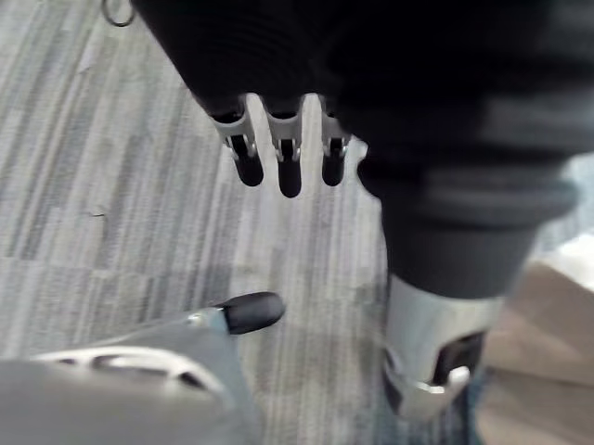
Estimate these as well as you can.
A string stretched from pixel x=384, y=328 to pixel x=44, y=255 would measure 0.660 metres.
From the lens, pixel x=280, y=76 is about 0.073 metres away.
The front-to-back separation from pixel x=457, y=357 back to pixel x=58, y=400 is 0.049 metres.
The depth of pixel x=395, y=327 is 0.078 metres.
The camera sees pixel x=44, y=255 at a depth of 0.507 metres.
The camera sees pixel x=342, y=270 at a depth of 0.597 metres.
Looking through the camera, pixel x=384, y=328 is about 0.578 metres away.
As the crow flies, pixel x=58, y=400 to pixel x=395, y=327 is 0.150 metres.
